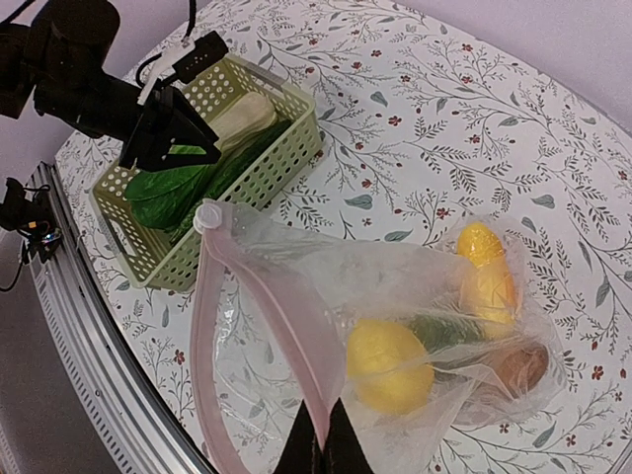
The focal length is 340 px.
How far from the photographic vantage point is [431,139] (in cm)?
39.7

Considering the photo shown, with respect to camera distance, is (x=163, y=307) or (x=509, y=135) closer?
(x=509, y=135)

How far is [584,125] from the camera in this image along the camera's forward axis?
34.8 cm

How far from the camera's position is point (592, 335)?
27.3cm

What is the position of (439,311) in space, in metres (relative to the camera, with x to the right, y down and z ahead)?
(0.109, 0.068, 0.281)

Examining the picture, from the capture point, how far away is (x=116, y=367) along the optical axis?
399 mm

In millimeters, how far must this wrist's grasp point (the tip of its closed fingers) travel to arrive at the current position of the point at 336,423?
19

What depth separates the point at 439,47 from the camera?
445mm

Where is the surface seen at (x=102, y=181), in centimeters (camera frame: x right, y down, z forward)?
(-31.1, -7.8, 41.5)

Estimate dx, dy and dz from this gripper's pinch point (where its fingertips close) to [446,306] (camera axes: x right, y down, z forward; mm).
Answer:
(116, 12, 192)

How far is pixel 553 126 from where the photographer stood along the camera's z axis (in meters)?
0.359

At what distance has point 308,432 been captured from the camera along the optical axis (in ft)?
0.235

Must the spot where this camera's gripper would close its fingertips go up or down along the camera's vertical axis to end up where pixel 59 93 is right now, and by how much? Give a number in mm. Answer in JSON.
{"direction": "up", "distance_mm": 174}

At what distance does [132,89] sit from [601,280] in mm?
535

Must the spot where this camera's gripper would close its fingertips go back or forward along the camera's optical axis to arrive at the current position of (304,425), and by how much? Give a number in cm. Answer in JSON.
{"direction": "back", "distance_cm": 1.9}

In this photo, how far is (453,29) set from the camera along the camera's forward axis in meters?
0.453

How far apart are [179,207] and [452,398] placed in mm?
383

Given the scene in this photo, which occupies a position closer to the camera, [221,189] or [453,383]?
[453,383]

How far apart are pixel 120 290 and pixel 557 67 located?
0.738 m

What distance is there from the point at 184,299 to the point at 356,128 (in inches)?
12.48

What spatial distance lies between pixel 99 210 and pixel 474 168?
1.593 ft

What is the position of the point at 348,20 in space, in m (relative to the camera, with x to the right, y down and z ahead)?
(0.054, -0.382, 0.513)

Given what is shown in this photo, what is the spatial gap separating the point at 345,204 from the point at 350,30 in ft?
1.093

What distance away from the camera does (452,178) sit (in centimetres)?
37.3

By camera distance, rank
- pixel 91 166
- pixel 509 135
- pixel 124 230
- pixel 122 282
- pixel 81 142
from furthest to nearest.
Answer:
pixel 81 142 > pixel 91 166 > pixel 122 282 > pixel 124 230 > pixel 509 135

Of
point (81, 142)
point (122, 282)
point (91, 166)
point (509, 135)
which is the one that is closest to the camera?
point (509, 135)
